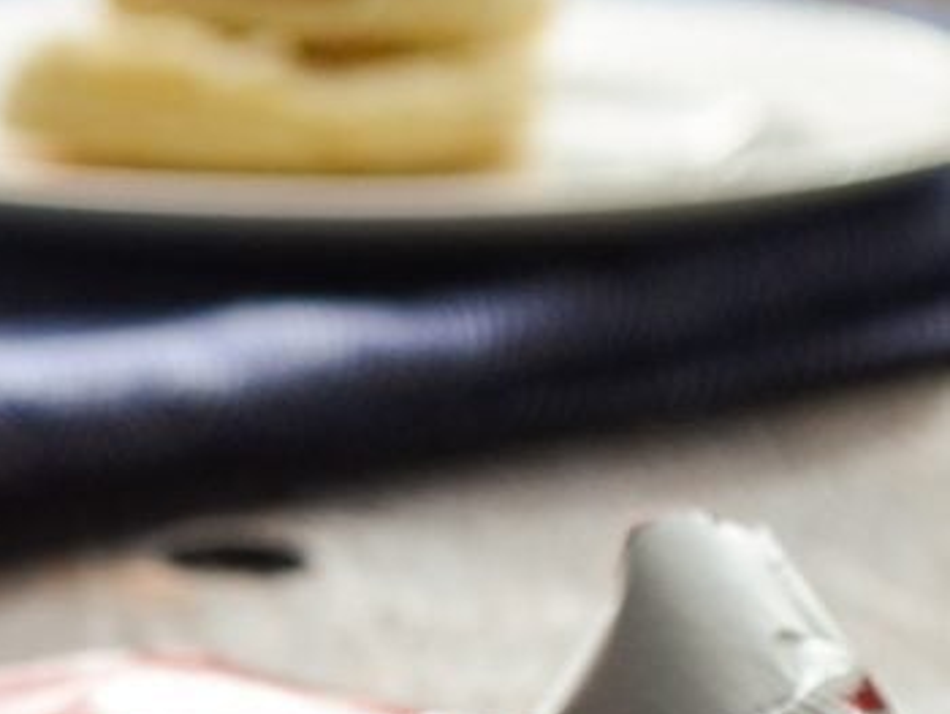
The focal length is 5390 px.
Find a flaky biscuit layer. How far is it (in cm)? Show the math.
Position in the image: (267, 104)
Endpoints: (6, 93), (527, 109)
Apparent span = √((527 - 6)² + (109 - 93)²) = 521 px
Physical span ≈ 7.0 cm
Depth = focal length · physical span / apparent span = 5390 · 7.0 / 521 = 72.4 cm
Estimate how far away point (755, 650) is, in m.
0.517
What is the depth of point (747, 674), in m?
0.516
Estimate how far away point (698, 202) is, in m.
0.685
